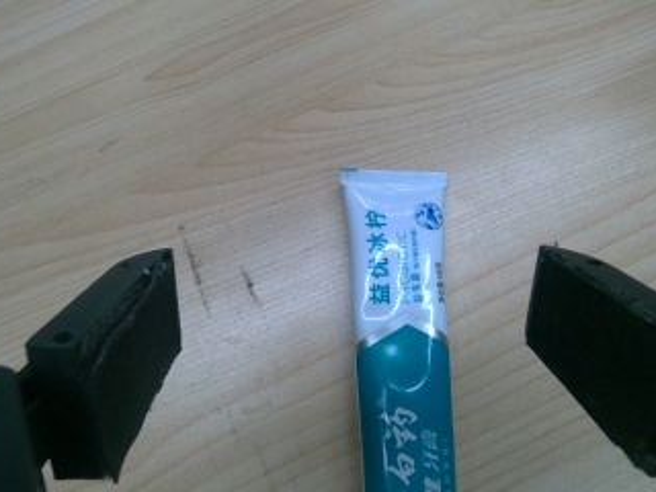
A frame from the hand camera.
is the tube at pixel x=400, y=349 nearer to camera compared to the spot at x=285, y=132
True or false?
true
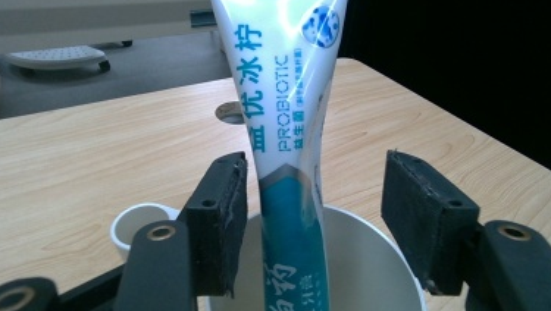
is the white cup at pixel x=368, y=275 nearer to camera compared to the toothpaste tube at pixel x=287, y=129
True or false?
false
